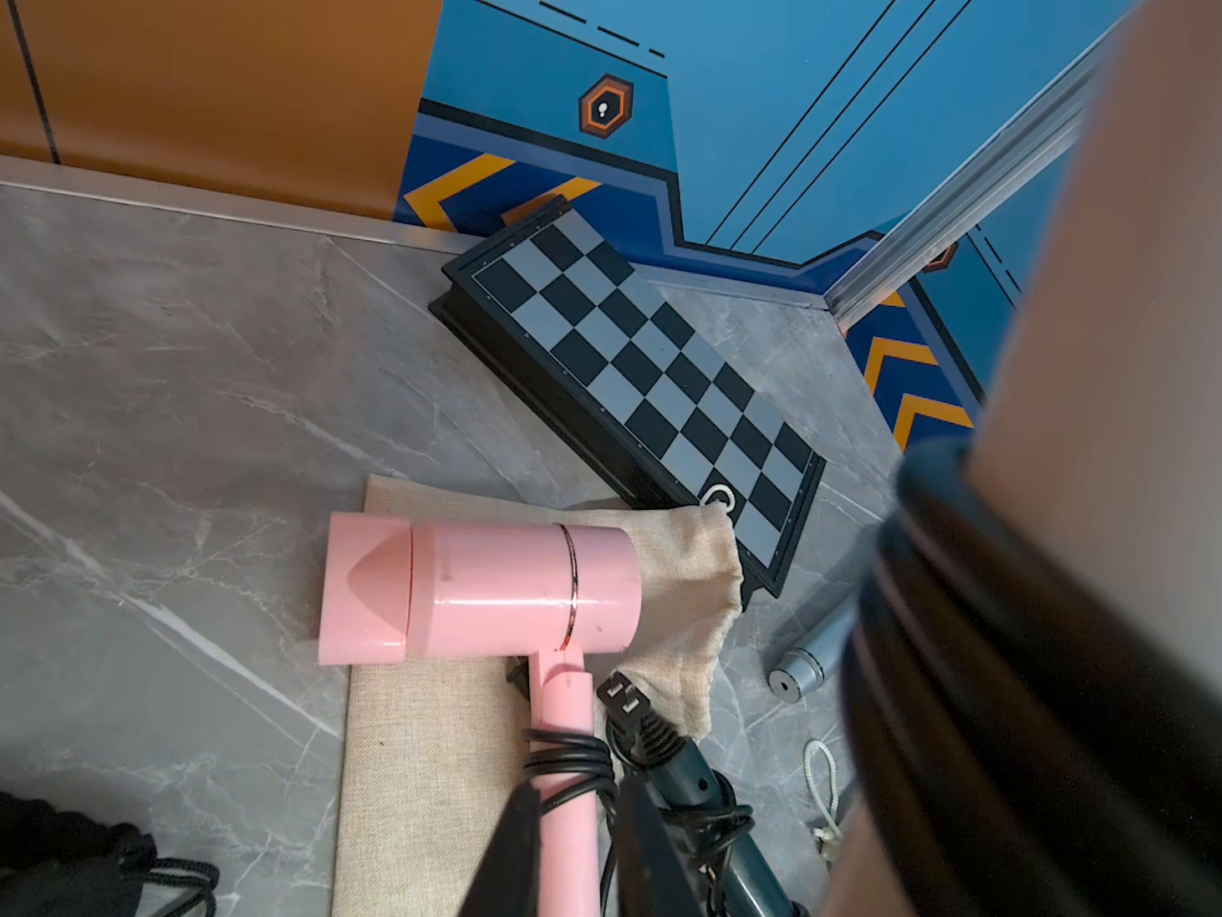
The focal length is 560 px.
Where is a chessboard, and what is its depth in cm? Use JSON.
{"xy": [547, 304], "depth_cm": 41.1}
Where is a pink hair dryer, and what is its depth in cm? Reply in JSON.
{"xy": [452, 590], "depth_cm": 26.2}
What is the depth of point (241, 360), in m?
0.33
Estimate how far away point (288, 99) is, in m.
0.35
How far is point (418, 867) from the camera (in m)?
0.26
